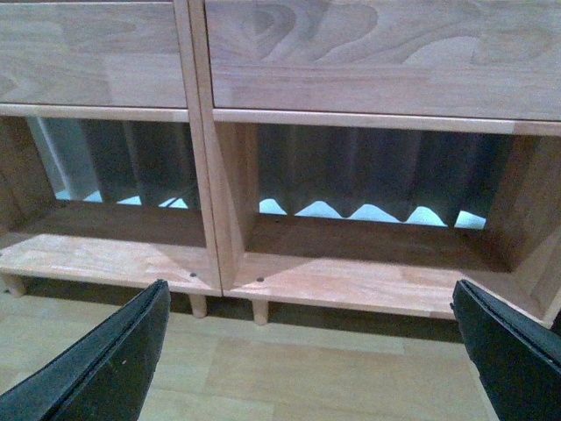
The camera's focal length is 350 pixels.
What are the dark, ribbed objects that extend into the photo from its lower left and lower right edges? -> They appear to be the fingers of a gripper.
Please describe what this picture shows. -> The picture shows a wooden shelving unit with empty open compartments and short legs standing on a pale floor, with two dark gripper fingers in the foreground.
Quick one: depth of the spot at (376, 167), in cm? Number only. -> 85.4
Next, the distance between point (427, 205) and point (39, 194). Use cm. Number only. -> 102.4
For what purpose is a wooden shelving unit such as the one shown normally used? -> Storing or displaying items.
